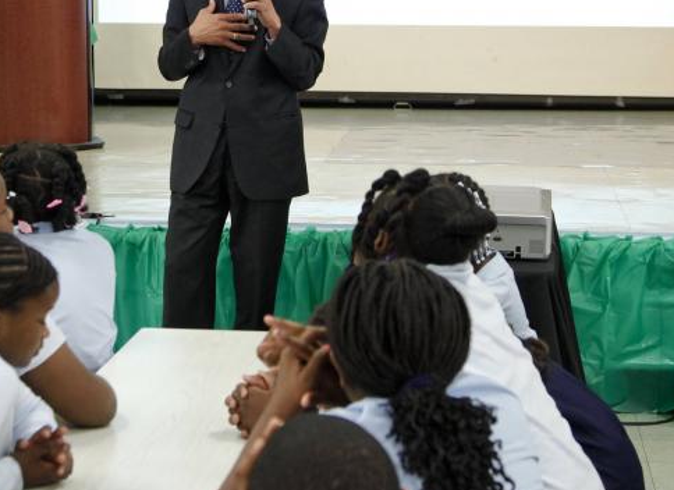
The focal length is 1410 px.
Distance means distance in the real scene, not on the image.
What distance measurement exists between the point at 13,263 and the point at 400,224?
67 centimetres

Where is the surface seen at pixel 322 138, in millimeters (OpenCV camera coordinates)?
(-67, -486, 6425)

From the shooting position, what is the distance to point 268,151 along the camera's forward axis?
3.47m

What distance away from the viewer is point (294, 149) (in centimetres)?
351

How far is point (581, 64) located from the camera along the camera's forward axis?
7.54 m

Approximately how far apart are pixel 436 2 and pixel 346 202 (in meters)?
2.99

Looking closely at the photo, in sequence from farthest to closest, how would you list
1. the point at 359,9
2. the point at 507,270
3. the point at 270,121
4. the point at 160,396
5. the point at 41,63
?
1. the point at 359,9
2. the point at 41,63
3. the point at 270,121
4. the point at 507,270
5. the point at 160,396

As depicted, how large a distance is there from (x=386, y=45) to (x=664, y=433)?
425 cm

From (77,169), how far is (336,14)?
189 inches

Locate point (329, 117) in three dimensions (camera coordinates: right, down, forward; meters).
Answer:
(-0.04, -0.66, 7.27)

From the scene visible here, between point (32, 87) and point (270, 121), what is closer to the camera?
point (270, 121)

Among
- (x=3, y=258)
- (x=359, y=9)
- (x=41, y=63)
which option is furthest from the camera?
(x=359, y=9)

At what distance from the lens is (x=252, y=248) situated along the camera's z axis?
3552mm

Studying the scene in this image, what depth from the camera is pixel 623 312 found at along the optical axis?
3672 mm

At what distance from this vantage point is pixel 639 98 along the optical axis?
763cm

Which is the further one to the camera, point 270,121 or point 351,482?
point 270,121

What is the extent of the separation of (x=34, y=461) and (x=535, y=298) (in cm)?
167

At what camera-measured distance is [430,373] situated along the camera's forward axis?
4.60 ft

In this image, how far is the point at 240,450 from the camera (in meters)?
1.95

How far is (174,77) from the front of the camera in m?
3.50

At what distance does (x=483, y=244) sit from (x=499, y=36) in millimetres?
4904

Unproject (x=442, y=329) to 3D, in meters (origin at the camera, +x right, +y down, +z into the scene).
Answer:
(0.10, 0.08, 1.41)

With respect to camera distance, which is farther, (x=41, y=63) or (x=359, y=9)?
(x=359, y=9)
